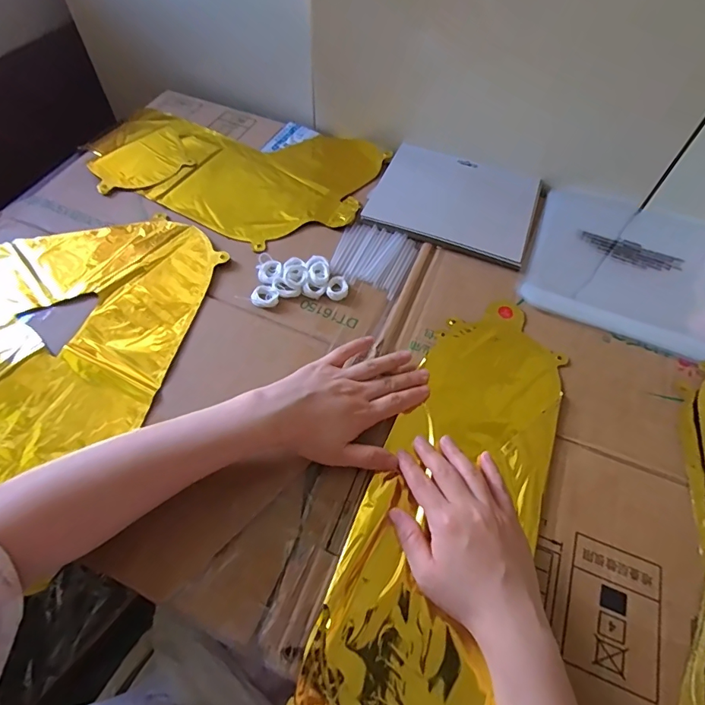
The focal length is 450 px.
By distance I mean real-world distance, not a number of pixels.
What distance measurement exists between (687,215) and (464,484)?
49.7 centimetres

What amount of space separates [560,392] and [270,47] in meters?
0.996

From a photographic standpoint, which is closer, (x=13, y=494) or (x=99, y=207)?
(x=13, y=494)

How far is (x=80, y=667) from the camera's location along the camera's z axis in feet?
2.293

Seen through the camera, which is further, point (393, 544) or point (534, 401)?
point (534, 401)

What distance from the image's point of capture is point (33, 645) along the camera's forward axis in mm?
786

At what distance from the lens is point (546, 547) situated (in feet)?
1.224

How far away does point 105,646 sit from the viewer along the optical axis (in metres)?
0.709

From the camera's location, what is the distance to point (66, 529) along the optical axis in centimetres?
31.0

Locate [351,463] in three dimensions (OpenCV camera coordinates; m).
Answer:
(-0.001, 0.090, 0.382)

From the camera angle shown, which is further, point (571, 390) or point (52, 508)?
point (571, 390)

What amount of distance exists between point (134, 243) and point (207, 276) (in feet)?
0.335

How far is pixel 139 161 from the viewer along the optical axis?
1.894 ft

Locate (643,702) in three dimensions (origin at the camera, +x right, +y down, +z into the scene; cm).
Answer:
(19.8, 23.6, 32.4)

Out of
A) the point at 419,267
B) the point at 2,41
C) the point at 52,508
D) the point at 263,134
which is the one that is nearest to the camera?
the point at 52,508

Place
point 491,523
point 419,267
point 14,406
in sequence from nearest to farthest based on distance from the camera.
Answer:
point 491,523 → point 14,406 → point 419,267

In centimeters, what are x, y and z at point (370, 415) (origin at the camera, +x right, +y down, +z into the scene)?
(1.5, 5.3, 39.8)

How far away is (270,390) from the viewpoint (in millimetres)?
374

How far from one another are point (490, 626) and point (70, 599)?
793 mm

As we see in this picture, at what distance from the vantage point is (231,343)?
1.483 ft

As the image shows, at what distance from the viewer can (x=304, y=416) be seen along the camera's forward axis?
36.9 centimetres

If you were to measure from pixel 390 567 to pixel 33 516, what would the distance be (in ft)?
0.816

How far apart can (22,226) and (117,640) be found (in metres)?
0.605
